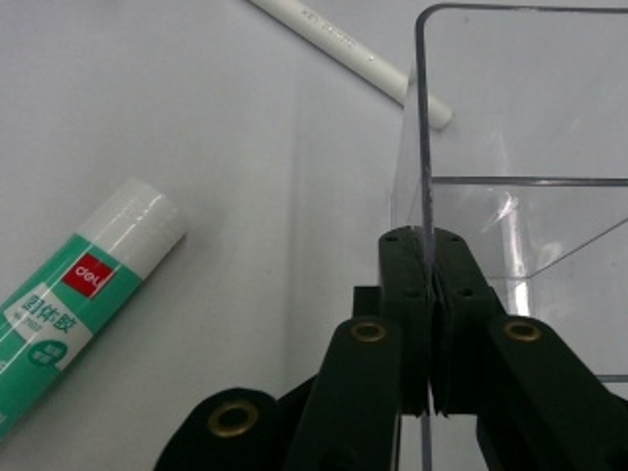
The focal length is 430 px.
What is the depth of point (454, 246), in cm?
9.5
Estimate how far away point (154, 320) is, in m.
0.15
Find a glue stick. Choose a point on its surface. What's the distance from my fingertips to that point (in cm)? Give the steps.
Where the fingertips would meet: pixel (413, 260), depth ≈ 11.2 cm
Glue stick: pixel (63, 314), depth ≈ 12.3 cm
Forward = object depth - fingertip depth = 12.3 - 11.2 = 1.1 cm
Right of the fingertips ≈ -10.1 cm
Down from the fingertips ≈ 1.7 cm
Straight-line distance = √(forward² + right² + down²) = √(1.1² + (-10.1)² + 1.7²) = 10.3 cm
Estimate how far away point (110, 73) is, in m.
0.17
